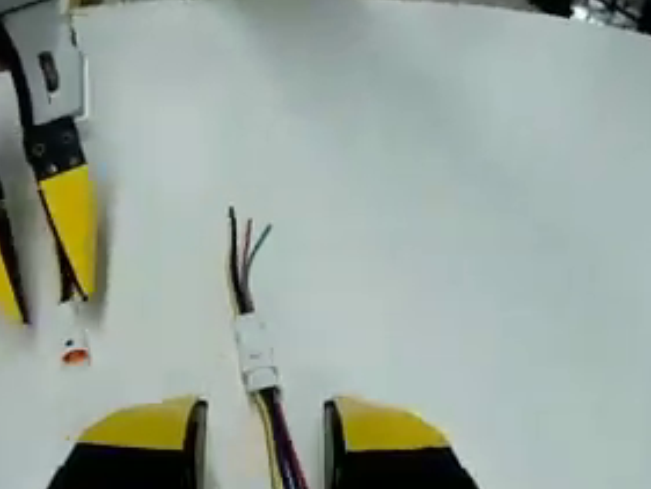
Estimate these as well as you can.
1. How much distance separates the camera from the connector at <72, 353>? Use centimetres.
The depth is 16 cm.
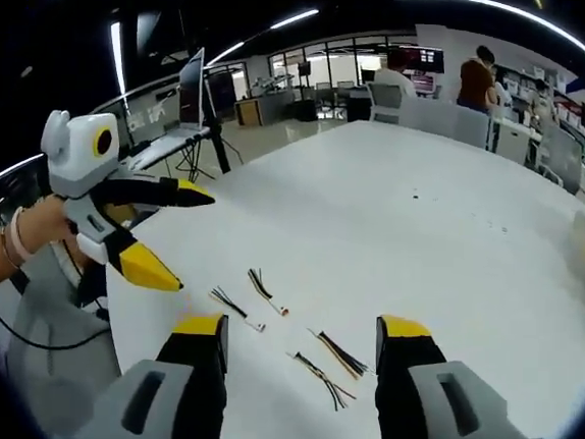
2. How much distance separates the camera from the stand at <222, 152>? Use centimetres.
The depth is 75 cm.
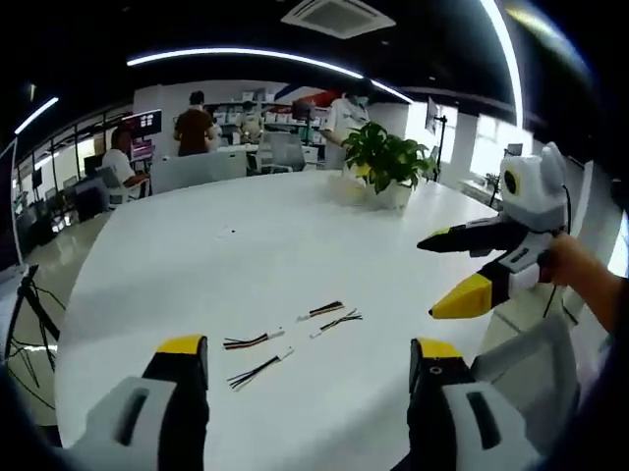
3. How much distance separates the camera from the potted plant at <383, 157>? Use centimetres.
The depth is 66 cm.
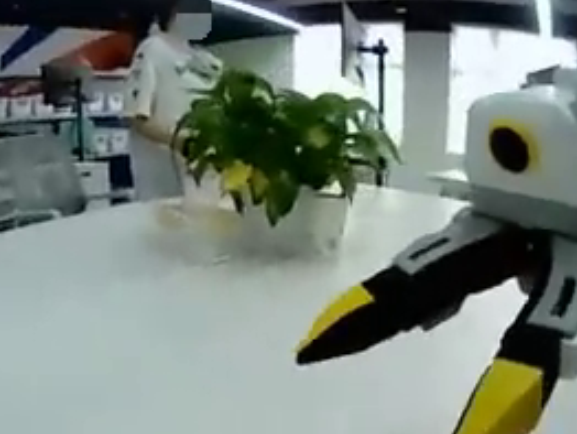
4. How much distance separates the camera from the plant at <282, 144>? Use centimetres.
The depth is 76 cm.
